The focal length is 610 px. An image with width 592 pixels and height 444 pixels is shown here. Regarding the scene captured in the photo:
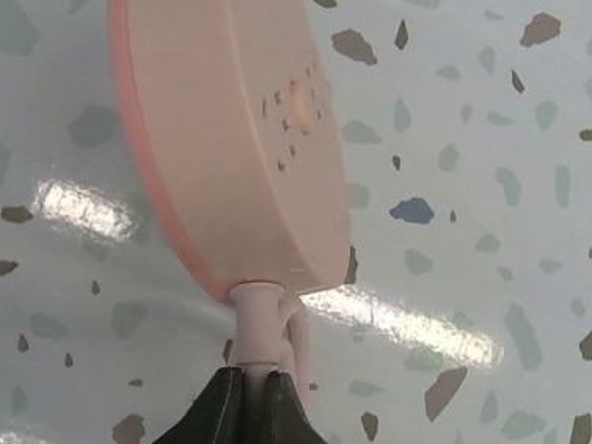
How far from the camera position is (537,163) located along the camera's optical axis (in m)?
0.279

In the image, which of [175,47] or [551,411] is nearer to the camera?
[175,47]

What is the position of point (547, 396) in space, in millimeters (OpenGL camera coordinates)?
(114, -79, -272)

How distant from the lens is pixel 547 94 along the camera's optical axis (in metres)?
0.282

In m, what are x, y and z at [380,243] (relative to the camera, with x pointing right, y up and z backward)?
(0.035, -0.010, -0.258)

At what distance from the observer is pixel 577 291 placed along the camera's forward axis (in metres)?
0.279

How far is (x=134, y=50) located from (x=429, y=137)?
174 mm

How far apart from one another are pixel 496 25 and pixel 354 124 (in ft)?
0.267

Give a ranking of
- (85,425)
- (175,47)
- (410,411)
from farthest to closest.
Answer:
(410,411)
(85,425)
(175,47)

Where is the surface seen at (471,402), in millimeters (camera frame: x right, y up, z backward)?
(77, -79, -263)

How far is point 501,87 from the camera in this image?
277mm

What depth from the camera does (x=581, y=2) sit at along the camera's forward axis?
290 millimetres

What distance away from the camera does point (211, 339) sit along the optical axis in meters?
0.236

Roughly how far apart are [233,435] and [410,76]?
0.662ft

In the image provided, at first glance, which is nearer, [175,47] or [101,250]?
[175,47]

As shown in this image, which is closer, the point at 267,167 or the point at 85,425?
the point at 267,167

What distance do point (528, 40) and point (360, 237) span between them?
11.9 cm

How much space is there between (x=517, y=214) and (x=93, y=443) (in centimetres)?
20.2

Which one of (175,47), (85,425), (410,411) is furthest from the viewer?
(410,411)

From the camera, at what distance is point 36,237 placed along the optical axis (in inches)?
8.85

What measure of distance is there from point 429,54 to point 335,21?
0.142 ft

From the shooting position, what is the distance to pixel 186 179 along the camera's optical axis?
118 millimetres

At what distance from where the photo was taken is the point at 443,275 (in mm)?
264
